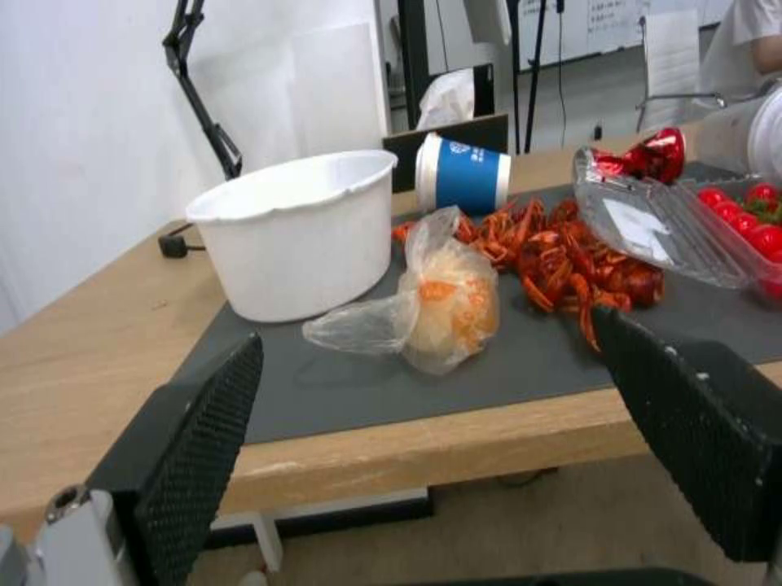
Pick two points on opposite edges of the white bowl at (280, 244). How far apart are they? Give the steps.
True size: about 18.3 cm
Endpoints: (214, 266), (390, 208)
Size in pixels = sqrt((390 - 214)^2 + (266 - 208)^2) = 185 px
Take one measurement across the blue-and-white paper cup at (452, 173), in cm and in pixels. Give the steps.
True size: about 12.1 cm
Endpoints: (416, 171), (508, 177)
Size in pixels = sqrt((508 - 416)^2 + (177 - 171)^2) = 92 px
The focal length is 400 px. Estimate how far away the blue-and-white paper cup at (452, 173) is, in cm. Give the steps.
Depth = focal length * true size / size in pixels = 400 * 12.1 / 92 = 52.6 cm
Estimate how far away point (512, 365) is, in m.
0.287
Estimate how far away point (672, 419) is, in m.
0.087
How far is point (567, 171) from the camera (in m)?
0.674
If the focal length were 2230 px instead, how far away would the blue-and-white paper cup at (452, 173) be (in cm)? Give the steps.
Depth = focal length * true size / size in pixels = 2230 * 12.1 / 92 = 293.3 cm
